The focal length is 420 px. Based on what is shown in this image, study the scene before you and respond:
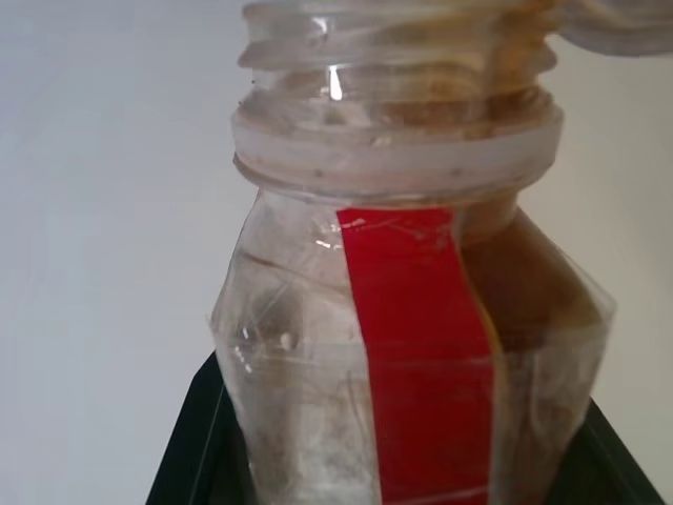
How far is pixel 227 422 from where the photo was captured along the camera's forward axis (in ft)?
0.208

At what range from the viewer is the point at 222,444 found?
0.061m

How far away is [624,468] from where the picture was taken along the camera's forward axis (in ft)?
0.208

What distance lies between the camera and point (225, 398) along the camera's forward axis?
0.214 feet

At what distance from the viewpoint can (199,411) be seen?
65 millimetres

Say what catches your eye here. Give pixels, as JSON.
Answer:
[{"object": "red label strip", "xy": [422, 347]}]
